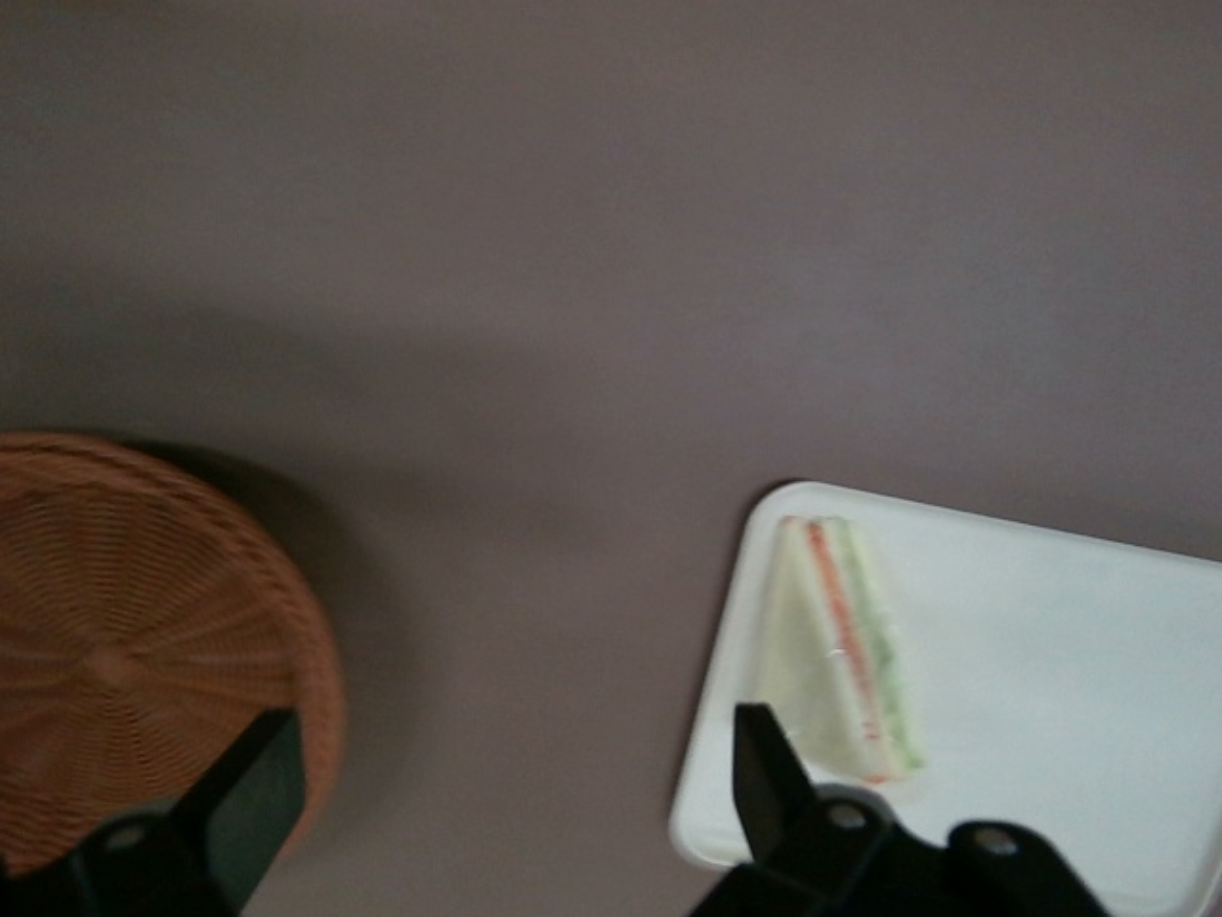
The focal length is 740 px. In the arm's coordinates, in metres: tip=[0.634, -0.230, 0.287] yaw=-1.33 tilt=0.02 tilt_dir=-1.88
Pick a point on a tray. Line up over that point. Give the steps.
Tray: pixel (1070, 669)
Spot straight below the gripper: (586, 474)
Offset right in the picture ≈ 0.308 m
Offset up in the picture ≈ -0.132 m
Picture right, in the arm's axes = (cos(yaw), sin(yaw)) = (cos(-1.33), sin(-1.33)) = (0.238, -0.971)
Picture up, in the arm's axes = (-sin(yaw), cos(yaw)) = (0.971, 0.238)
Move = offset right × picture right + offset up × picture up = 0.308 × (0.238, -0.971) + (-0.132) × (0.971, 0.238) = (-0.055, -0.330) m
Target = tip + move = (0.634, -0.230) + (-0.055, -0.330) = (0.579, -0.560) m
Length of the move = √((-0.055)² + (-0.330)²) = 0.335 m
Lined up before moving (within 0.02 m)? 0.335 ≥ 0.02, so no
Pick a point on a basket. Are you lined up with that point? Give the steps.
Basket: pixel (134, 650)
Spot straight below the gripper: (586, 474)
Offset right in the picture ≈ -0.277 m
Offset up in the picture ≈ -0.104 m
Picture right, in the arm's axes = (cos(yaw), sin(yaw)) = (cos(-1.33), sin(-1.33)) = (0.238, -0.971)
Picture up, in the arm's axes = (-sin(yaw), cos(yaw)) = (0.971, 0.238)
Move = offset right × picture right + offset up × picture up = -0.277 × (0.238, -0.971) + (-0.104) × (0.971, 0.238) = (-0.167, 0.244) m
Target = tip + move = (0.634, -0.230) + (-0.167, 0.244) = (0.467, 0.014) m
Length of the move = √((-0.167)² + 0.244²) = 0.296 m
Lined up (within 0.02 m)? 0.296 ≥ 0.02, so no
